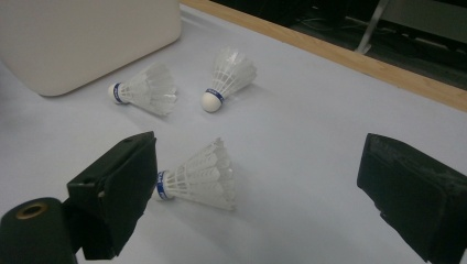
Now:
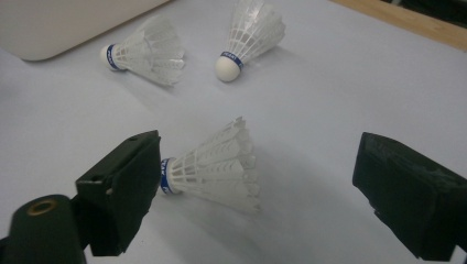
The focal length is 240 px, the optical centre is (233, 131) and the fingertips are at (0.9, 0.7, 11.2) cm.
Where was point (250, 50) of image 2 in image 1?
[229, 87]
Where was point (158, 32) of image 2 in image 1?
[155, 73]
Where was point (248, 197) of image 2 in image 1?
[226, 199]
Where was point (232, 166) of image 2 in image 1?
[212, 172]
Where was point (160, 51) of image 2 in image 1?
[156, 88]
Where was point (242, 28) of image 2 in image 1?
[222, 70]
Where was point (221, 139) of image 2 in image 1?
[204, 153]
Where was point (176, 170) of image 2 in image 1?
[170, 179]
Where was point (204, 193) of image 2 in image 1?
[191, 194]
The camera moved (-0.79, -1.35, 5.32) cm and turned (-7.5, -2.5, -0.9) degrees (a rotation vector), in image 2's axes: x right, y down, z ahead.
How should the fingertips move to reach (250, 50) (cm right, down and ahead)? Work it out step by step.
In image 1: (229, 87)
Lens distortion: small
With the camera's turn undone = (229, 87) rotated by (7.5, 2.5, 0.9) degrees = (240, 54)
Disparity in x = 240 - 250 = -10 px
Pixels from centre = 240 - 233 = 7 px
Depth = (focal length × move right - pixels from centre × move ahead) / disparity = (240 × (-0.79) - 7 × 5.32) / (-10) = (-189.6 - 37.24) / (-10) = -226.84 / (-10) = 22.7 cm
Right of the camera ≈ 1.7 cm
Down from the camera ≈ -7.8 cm
Offset = (right, down, depth) - fingertips = (1.7, -7.8, 22.7) - (0.9, 0.7, 11.2) = (0.8, -8.5, 11.5) cm
Between the fingers? no
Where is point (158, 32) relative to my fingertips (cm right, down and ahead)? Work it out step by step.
In image 1: (155, 73)
Lens distortion: small
With the camera's turn undone = (155, 73) rotated by (7.5, 2.5, 0.9) degrees = (165, 38)
Disparity in x = 165 - 158 = 7 px, too small to triangulate
Depth by eye ≈ 21.6 cm
Right of the camera = (x - centre x) × depth / focal length = (158 - 233) × 21.6 / 240 = -6.8 cm
Down from the camera = (y - centre y) × depth / focal length = (32 - 131) × 21.6 / 240 = -8.9 cm
Offset = (right, down, depth) - fingertips = (-6.8, -8.9, 21.6) - (0.9, 0.7, 11.2) = (-7.7, -9.6, 10.4) cm
Between the fingers? no
